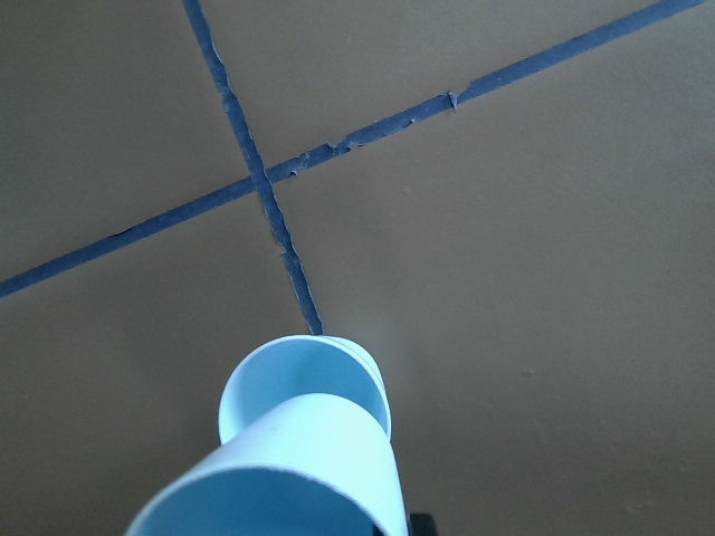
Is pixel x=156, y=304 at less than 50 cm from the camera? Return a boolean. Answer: True
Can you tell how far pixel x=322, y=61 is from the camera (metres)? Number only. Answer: 0.315
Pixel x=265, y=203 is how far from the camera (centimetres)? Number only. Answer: 31.7
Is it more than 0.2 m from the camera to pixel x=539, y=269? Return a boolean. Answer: True
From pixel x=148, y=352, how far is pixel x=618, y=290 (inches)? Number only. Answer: 11.2
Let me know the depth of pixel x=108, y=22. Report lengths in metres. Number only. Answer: 0.331
